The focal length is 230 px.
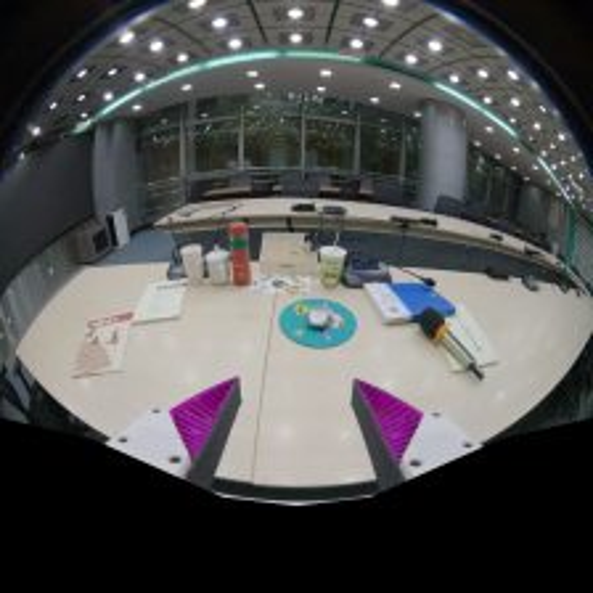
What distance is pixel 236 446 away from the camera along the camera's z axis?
0.341 metres

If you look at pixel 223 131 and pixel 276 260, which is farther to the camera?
pixel 223 131

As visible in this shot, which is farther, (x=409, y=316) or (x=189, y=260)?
(x=189, y=260)

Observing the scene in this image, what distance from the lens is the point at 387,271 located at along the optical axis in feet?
2.815

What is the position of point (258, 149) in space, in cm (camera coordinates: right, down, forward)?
(-87.0, -327.6, 439.5)

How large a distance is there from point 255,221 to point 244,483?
6.054 feet

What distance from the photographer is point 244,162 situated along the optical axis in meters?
4.546

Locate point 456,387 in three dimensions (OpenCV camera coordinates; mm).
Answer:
(391, 226, 431)

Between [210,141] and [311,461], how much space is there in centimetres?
576.1

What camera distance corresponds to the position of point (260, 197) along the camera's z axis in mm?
2877

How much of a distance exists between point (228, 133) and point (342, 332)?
211.63 inches

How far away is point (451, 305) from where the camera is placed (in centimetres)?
66.7

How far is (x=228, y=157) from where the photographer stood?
4.422 m

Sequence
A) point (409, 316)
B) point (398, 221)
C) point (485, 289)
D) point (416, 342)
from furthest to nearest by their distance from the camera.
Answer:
point (398, 221), point (485, 289), point (409, 316), point (416, 342)

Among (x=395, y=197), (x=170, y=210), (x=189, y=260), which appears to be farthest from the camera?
(x=170, y=210)

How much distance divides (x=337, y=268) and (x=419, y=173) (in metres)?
4.049

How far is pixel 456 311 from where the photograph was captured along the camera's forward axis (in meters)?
0.675

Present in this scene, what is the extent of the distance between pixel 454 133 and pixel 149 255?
18.233 feet

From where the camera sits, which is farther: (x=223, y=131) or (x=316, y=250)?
(x=223, y=131)

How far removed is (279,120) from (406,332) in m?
5.317

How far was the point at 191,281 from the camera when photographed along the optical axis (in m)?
0.814

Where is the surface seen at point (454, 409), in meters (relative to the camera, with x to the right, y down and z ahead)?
(0.354, 0.255, 0.381)

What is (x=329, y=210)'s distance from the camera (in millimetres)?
1817
